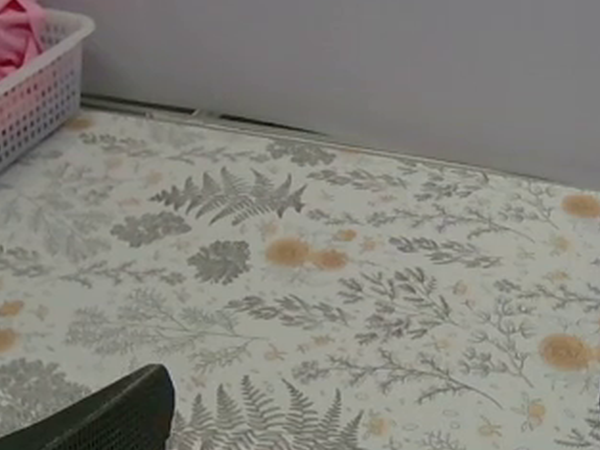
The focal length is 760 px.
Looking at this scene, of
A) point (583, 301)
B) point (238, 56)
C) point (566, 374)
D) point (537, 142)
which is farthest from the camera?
point (238, 56)

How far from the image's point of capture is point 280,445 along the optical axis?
1.712ft

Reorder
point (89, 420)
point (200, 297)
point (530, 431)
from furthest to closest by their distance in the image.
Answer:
point (200, 297) → point (530, 431) → point (89, 420)

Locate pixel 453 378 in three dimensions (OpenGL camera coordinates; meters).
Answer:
(0.116, -0.116, -0.555)

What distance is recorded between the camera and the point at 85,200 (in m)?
0.78

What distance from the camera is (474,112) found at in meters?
0.78

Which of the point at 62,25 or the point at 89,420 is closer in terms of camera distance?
the point at 89,420

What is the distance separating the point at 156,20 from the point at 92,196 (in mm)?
228

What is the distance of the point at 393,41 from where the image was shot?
2.538 ft

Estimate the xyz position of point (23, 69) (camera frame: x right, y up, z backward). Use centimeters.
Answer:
(-26.5, 14.9, -78.0)

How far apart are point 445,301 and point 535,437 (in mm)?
152

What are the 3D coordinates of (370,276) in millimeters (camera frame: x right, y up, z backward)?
(63, -46, -656)

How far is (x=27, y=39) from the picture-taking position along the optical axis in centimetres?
79.6

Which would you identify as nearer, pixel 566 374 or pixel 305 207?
pixel 566 374

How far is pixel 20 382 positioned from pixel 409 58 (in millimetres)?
472

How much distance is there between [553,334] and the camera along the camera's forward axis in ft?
1.91

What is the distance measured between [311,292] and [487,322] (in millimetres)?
152

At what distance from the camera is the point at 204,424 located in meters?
0.54

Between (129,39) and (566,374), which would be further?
(129,39)

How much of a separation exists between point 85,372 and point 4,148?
0.32m

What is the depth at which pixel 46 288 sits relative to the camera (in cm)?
67.9

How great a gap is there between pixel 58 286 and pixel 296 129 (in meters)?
0.34

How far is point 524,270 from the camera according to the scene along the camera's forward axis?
0.65 meters
